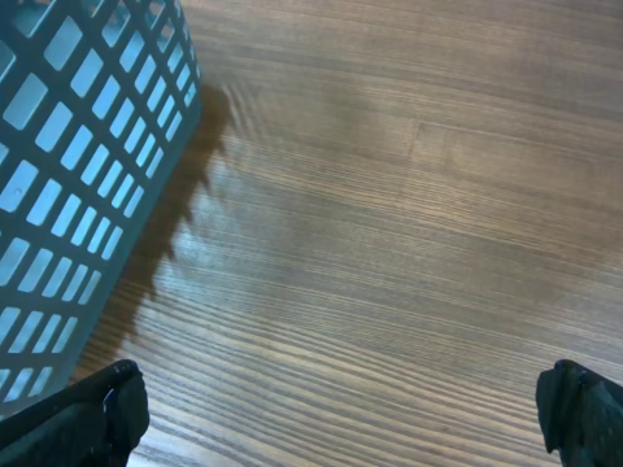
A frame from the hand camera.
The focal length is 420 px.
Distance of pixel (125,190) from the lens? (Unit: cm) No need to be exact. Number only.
32
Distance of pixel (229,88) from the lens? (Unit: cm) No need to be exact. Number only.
44
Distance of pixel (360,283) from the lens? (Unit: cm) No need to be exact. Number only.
36
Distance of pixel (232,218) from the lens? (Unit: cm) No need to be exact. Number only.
39
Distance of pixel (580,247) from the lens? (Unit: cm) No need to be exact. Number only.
35
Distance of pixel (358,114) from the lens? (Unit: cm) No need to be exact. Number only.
41
